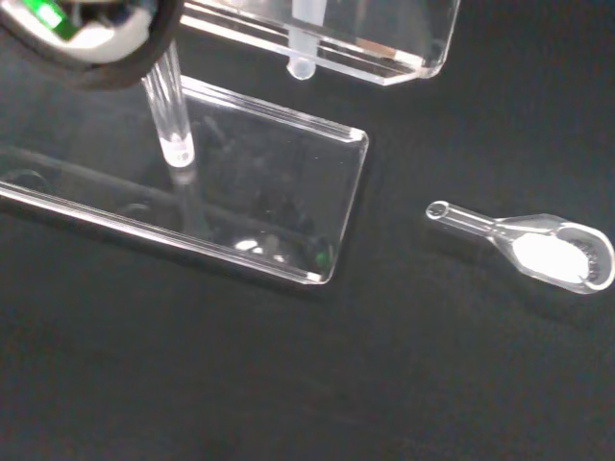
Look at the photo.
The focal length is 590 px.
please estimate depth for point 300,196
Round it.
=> Relative to the camera, point 300,196 sits at a depth of 0.33m.
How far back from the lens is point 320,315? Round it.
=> The depth at point 320,315 is 0.31m.
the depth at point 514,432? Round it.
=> The z-distance from the camera to point 514,432 is 0.30m.
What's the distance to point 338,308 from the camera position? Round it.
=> The distance from the camera to point 338,308 is 0.31m.
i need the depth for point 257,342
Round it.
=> In this image, the depth of point 257,342 is roughly 0.30m.
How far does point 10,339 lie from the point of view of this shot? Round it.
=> The z-distance from the camera to point 10,339 is 0.29m.
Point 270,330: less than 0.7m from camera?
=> Yes
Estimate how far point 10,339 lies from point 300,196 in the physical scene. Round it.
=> Measured in 3D, the distance from point 300,196 to point 10,339 is 0.16m.
